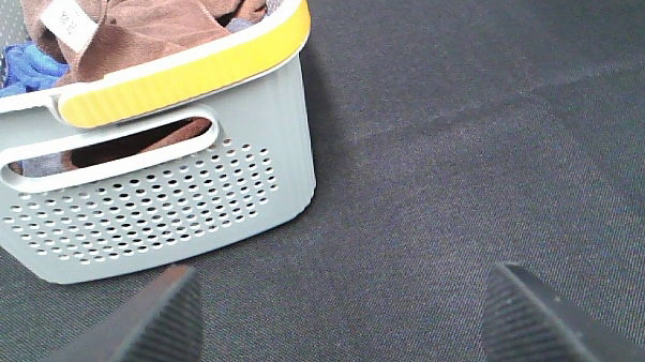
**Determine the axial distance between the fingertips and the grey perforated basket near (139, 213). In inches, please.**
8.7

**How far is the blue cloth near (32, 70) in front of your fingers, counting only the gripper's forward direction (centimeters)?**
36.3

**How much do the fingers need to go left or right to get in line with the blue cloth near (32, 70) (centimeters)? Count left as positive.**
26.1

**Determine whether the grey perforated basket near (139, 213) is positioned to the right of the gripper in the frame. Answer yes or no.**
no

